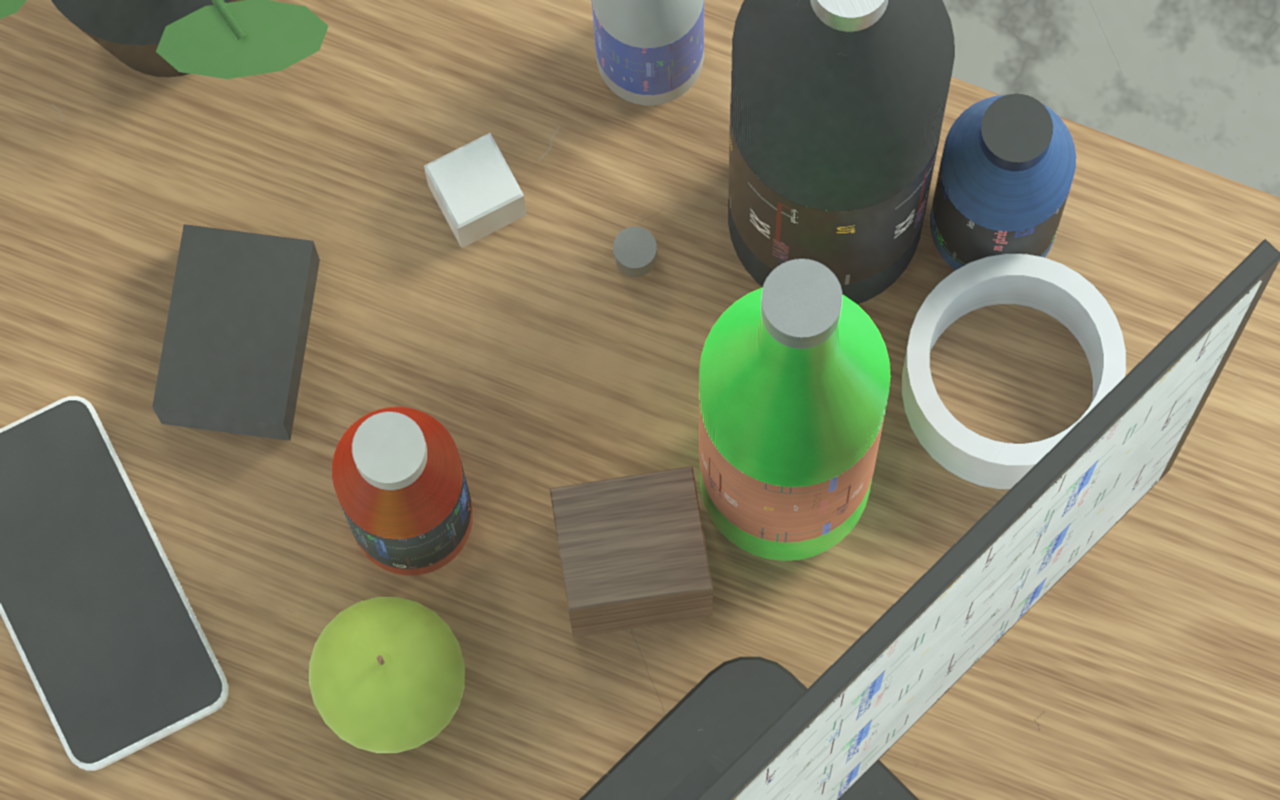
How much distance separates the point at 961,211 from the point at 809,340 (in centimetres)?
24.9

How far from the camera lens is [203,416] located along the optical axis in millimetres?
1722

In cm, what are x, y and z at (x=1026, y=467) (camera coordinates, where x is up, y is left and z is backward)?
(-2.9, -16.7, -169.4)

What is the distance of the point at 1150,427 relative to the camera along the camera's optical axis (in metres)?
1.377

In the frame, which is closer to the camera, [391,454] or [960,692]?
[391,454]

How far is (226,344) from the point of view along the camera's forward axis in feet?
5.660

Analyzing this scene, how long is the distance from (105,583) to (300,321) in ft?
0.471

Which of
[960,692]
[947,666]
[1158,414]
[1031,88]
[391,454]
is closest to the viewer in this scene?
[1158,414]

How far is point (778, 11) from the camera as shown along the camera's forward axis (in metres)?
1.511

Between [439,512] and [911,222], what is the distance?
9.39 inches

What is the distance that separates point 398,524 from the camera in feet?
5.371

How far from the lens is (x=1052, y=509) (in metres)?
1.328

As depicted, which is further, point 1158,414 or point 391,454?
point 391,454

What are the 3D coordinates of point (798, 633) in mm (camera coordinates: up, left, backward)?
(-103, -70, -1722)

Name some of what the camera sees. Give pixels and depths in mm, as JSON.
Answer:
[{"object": "block", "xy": [236, 332], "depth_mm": 1726}, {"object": "bottle", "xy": [403, 490], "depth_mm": 1622}]

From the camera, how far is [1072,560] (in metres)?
1.551

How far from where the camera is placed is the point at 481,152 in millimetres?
1742

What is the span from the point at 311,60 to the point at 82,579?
0.261 m
